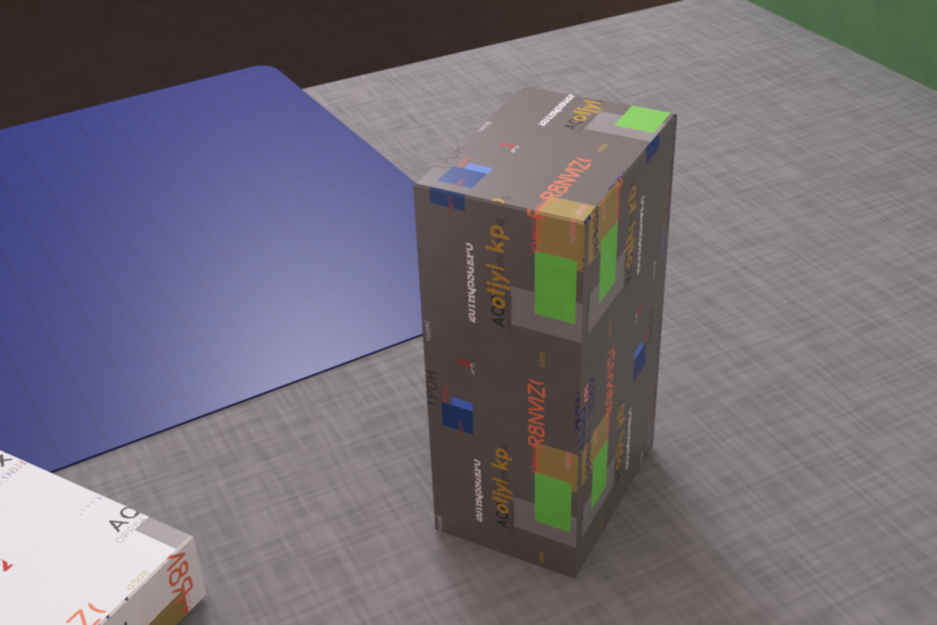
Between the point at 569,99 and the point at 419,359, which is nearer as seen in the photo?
the point at 569,99

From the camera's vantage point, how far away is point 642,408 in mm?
502

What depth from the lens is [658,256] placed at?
468mm

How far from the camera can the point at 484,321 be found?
423mm

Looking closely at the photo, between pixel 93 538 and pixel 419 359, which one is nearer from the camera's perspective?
pixel 93 538

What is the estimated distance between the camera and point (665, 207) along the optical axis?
46.0 centimetres

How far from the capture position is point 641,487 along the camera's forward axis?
1.690 feet

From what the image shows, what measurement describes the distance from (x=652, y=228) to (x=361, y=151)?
14.23 inches

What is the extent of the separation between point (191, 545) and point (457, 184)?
171 millimetres

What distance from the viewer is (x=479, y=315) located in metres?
0.423

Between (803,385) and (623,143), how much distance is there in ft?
0.657

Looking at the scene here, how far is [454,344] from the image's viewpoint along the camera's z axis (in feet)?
1.429

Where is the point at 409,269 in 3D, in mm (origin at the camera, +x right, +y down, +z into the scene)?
(-32, -23, 660)

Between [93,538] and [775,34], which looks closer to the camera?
[93,538]

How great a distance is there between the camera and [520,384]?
1.413ft

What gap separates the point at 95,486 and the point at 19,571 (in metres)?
0.089

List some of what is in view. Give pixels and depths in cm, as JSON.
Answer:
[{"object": "box", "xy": [544, 319], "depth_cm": 41.0}]

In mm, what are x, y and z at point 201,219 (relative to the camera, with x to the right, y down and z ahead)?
(-157, -55, 712)
